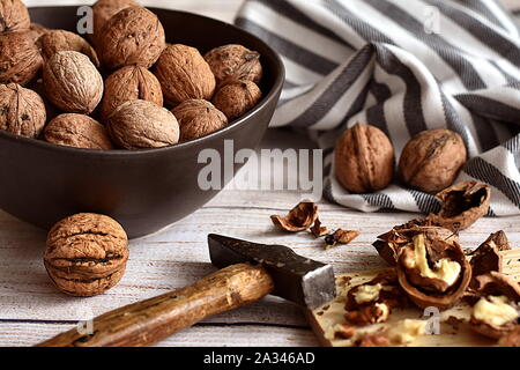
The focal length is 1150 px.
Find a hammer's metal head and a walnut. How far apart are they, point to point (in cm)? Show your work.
Hammer's metal head: at (280, 268), depth ≈ 54.4 cm
Walnut: at (86, 253), depth ≈ 54.2 cm
Offset across the image ≈ 9.2 cm
Depth offset = 54.4 − 54.2 = 0.2 cm
Total distance = √(offset across the image² + depth offset²) = √(9.2² + 0.2²) = 9.2 cm
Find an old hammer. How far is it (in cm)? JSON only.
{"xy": [212, 294], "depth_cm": 53.5}
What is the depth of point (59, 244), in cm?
54.2
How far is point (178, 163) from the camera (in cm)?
55.9
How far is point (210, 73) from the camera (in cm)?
61.1
